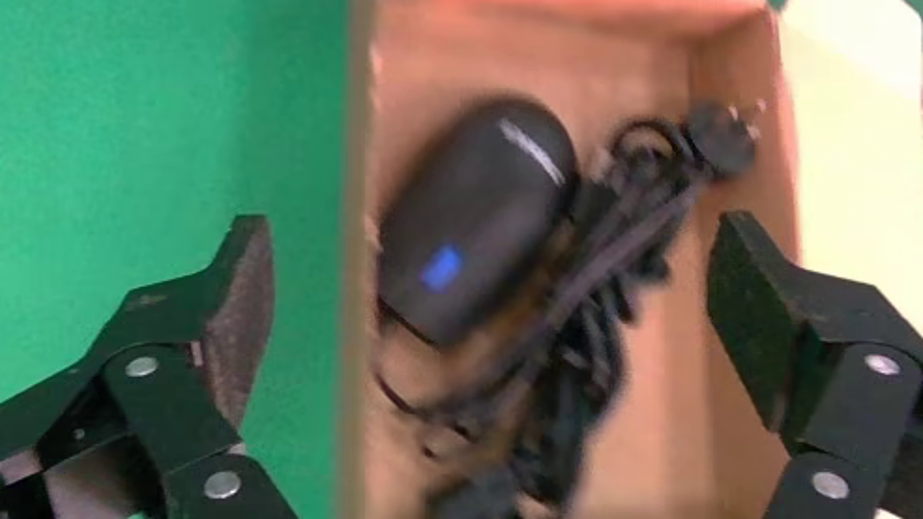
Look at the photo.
Input: Whats the length of the black mouse at 476,218
Reply in plain English.
Output: The estimated length of the black mouse at 476,218 is 4.0 inches.
Input: What's the minimum gripper opening that fits around the black mouse at 476,218? Reply in plain English.
Output: To grasp the black mouse at 476,218, the gripper must open about 2.4 inches.
Input: How far into the scene is the black mouse at 476,218, counting from the camera? Reply in plain English.
Output: Along the camera's viewing axis, the black mouse at 476,218 is 11.9 inches out.
